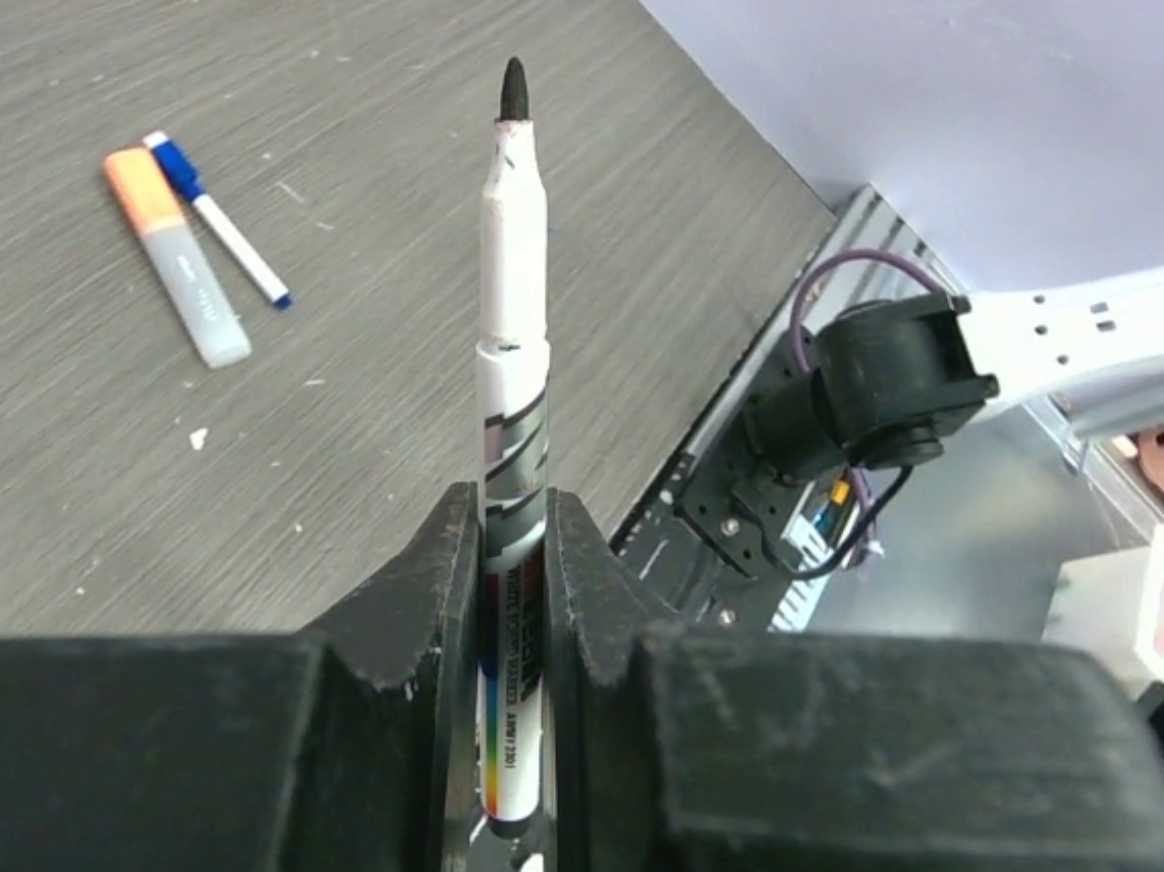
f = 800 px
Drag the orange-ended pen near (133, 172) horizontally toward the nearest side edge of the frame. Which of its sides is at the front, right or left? left
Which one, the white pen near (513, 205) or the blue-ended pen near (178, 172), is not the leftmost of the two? the white pen
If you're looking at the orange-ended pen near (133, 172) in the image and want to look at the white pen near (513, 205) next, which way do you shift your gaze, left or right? right
